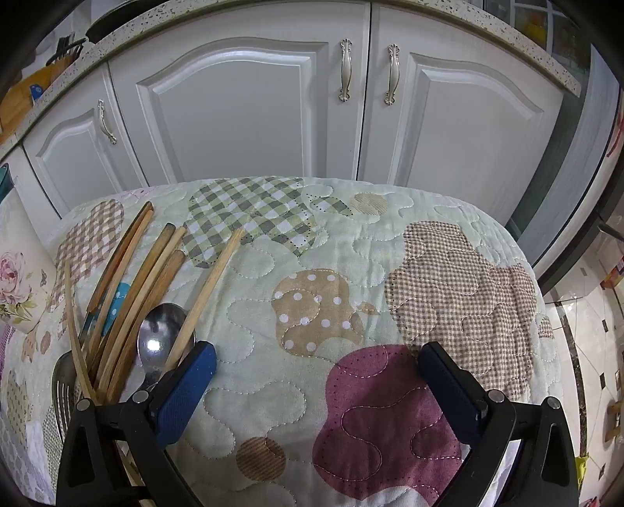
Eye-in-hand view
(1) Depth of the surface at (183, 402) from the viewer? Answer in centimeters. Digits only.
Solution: 7.2
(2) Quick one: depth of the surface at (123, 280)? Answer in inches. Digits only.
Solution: 5.2
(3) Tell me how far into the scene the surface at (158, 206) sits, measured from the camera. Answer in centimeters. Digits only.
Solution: 17.6
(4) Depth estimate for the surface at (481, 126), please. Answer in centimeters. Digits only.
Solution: 29.5
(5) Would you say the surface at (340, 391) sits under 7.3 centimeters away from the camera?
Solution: No
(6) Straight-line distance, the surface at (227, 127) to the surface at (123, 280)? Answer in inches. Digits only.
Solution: 12.6
